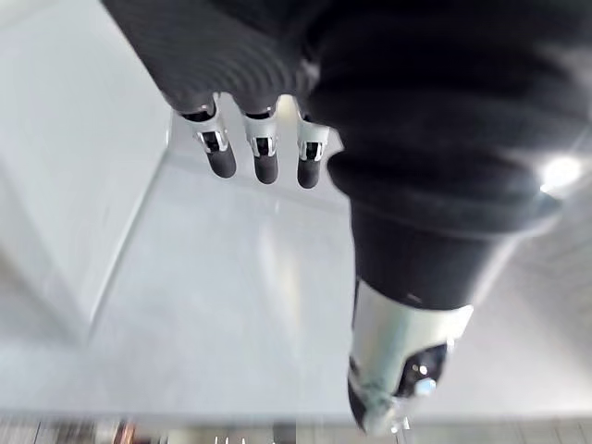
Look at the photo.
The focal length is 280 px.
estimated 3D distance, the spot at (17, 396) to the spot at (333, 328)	59 cm
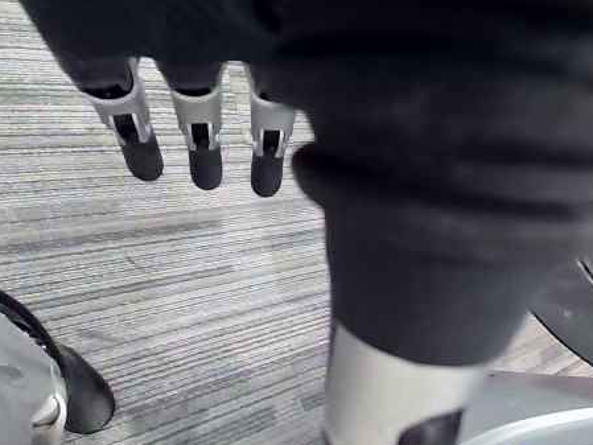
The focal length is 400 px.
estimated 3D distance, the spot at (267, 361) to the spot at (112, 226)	28 cm
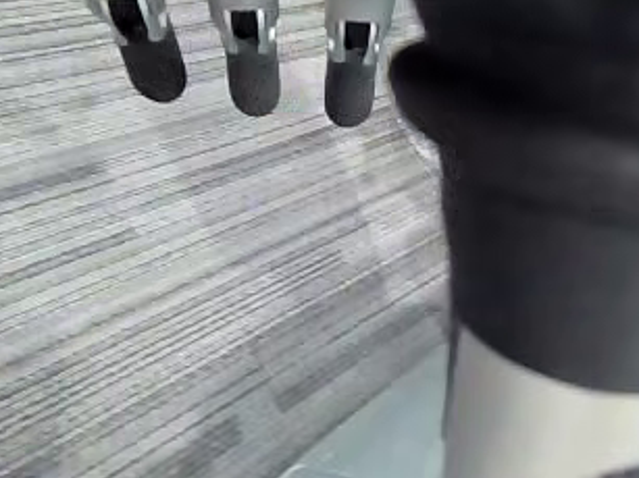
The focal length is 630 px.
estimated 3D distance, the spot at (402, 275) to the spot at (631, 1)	76 cm
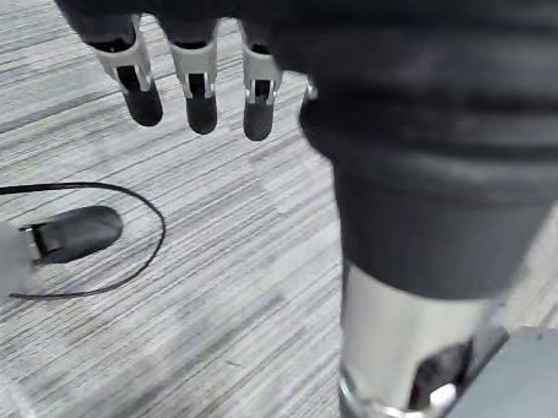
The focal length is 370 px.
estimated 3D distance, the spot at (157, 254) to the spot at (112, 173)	14 cm
